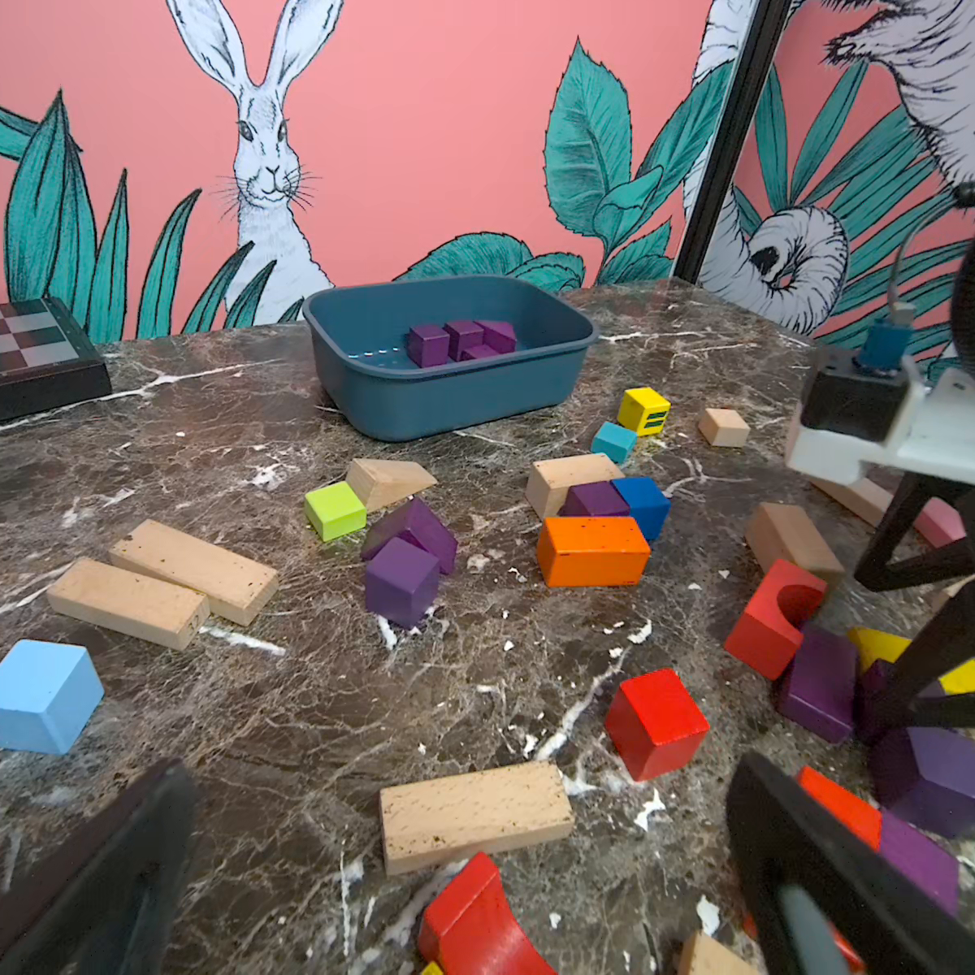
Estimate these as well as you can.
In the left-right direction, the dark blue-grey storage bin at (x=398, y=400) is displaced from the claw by 4.4 centimetres left.
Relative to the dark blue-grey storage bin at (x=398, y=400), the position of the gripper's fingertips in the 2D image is lower.
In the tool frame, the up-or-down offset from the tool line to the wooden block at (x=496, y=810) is 11.9 centimetres down.
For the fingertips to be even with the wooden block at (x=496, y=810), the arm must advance 7.3 centimetres.
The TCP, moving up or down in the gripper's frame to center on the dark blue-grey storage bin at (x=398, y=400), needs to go 5.0 centimetres down.
